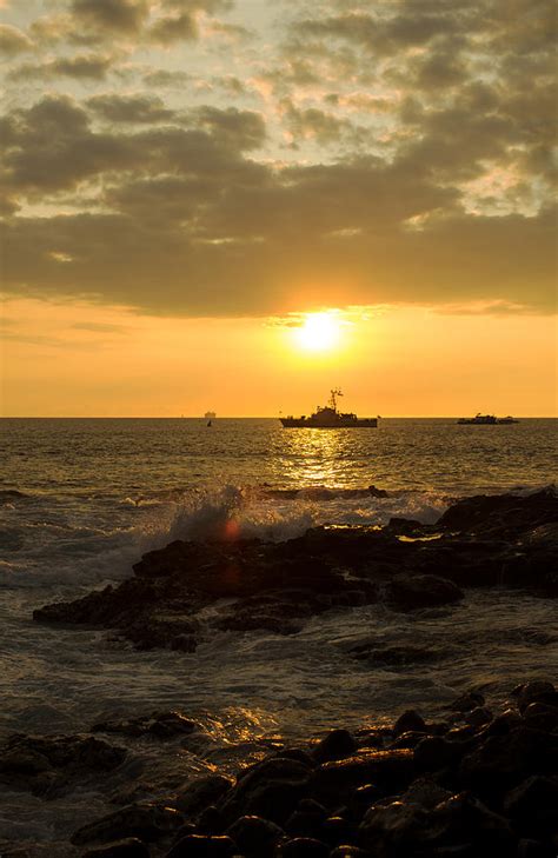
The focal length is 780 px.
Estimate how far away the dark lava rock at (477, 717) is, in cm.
822.7
